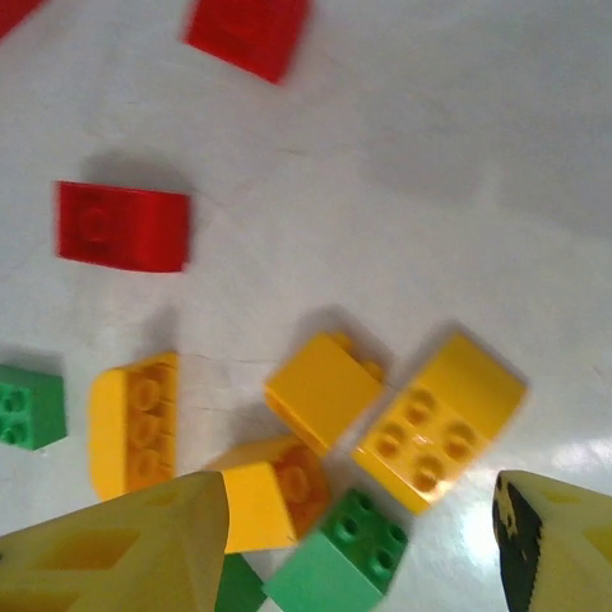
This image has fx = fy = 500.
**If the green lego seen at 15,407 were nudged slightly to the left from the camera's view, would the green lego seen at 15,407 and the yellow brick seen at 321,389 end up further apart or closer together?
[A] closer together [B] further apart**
[B]

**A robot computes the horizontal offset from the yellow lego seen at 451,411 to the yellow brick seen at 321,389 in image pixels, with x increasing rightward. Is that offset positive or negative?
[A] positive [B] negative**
[B]

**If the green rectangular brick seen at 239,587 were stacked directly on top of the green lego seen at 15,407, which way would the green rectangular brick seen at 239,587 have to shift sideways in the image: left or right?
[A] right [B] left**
[B]

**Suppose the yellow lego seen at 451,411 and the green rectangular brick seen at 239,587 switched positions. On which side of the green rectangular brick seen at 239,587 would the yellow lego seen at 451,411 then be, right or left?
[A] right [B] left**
[B]

